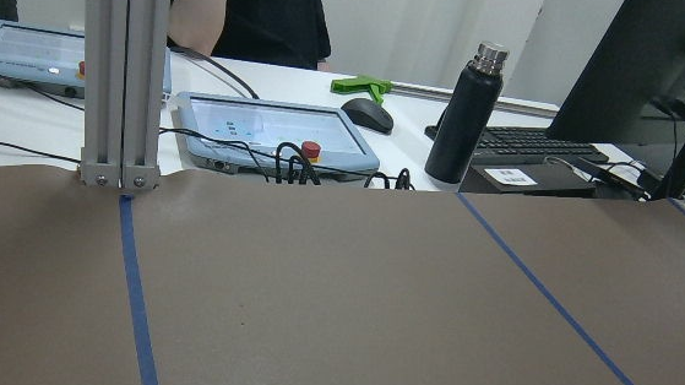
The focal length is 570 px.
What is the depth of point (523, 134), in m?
1.243
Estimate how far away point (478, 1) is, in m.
2.252
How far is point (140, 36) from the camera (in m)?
0.453
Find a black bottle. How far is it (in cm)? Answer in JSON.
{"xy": [465, 119], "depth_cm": 92.7}
